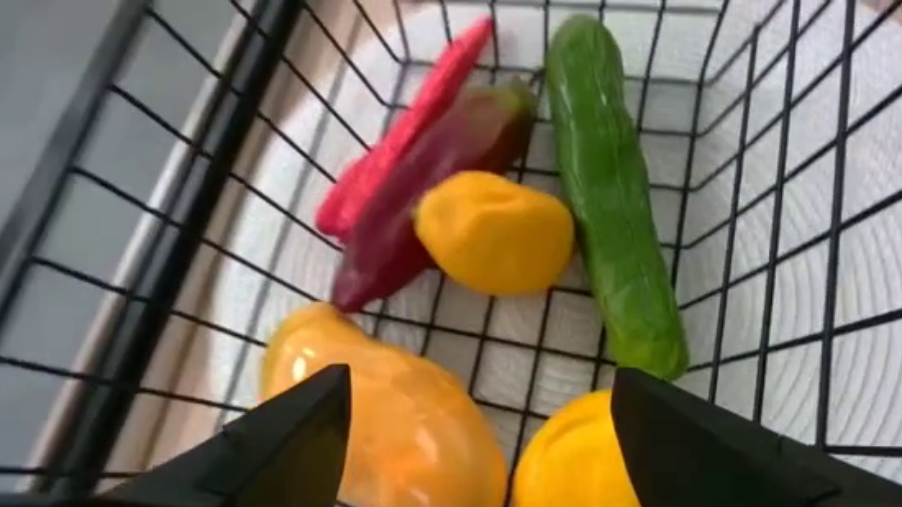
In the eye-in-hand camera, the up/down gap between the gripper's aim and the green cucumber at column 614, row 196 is 22 mm up.
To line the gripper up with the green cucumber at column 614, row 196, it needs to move 57 mm to the right.
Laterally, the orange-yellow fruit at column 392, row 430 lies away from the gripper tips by 28 mm to the left.
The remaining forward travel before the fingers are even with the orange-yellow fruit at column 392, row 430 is 61 mm.
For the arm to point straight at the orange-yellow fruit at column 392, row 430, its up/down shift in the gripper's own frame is 50 mm down.
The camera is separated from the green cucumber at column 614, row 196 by 211 mm.
